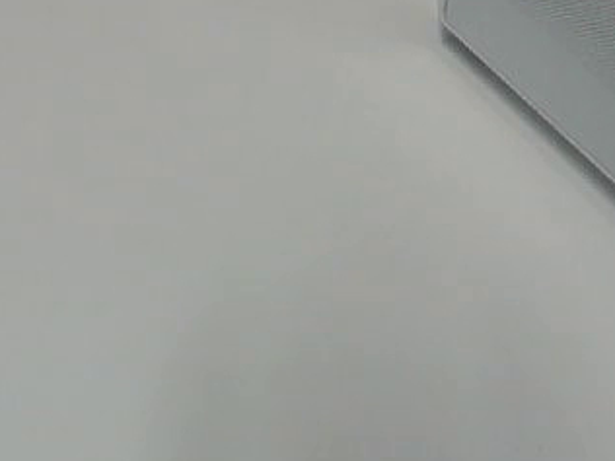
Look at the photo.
- How far into the scene is point (78, 444), counting from the camera? Roughly is fine. Answer in a sentence.
- I'd say 37 cm.
- Less than 100 cm between the lens and point (90, 35)?
- yes
- Between point (201, 360) and point (561, 156), how much farther out is the latter? Roughly is fine. Tell me briefly.
- Around 8 cm, I think.
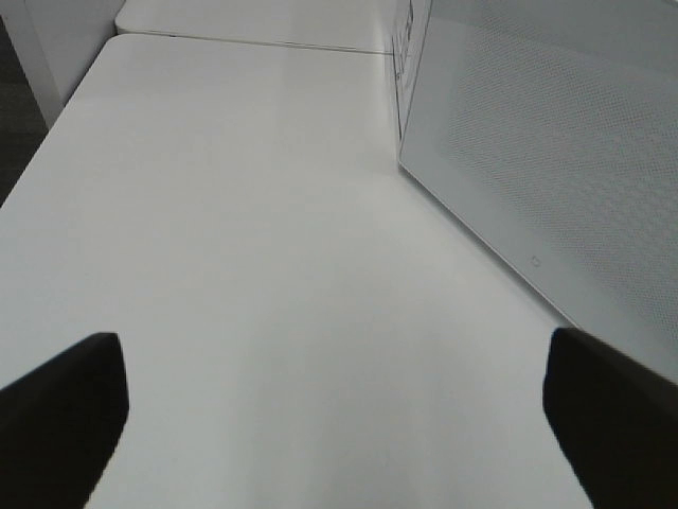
- How far into the scene is the door at (551, 159), counting from the camera? Roughly is fine. Answer in a sentence.
- I'd say 37 cm.
- Less than 20 cm between the lens and point (535, 467)?
- no
- Between point (452, 48) and point (159, 65), how much farther out is the latter? Roughly is fine. Tell me briefly.
- Around 23 cm, I think.
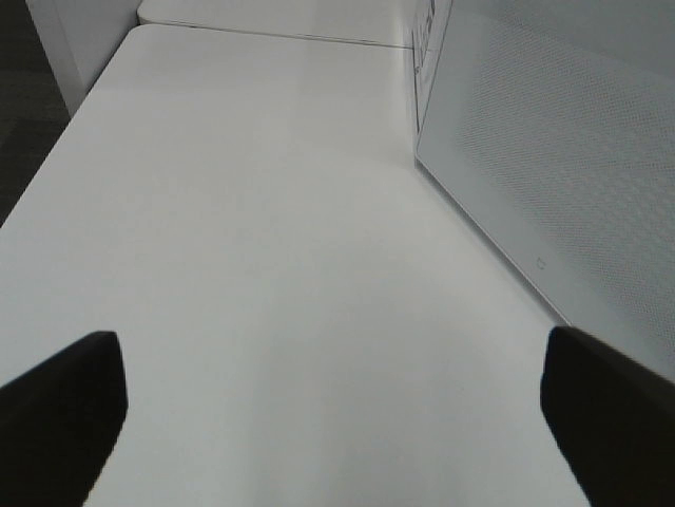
- How far into the scene is the door at (548, 158), counting from the camera? Roughly is fine. Answer in a sentence.
- I'd say 35 cm.
- Less than 80 cm between the lens and point (177, 324)?
- yes
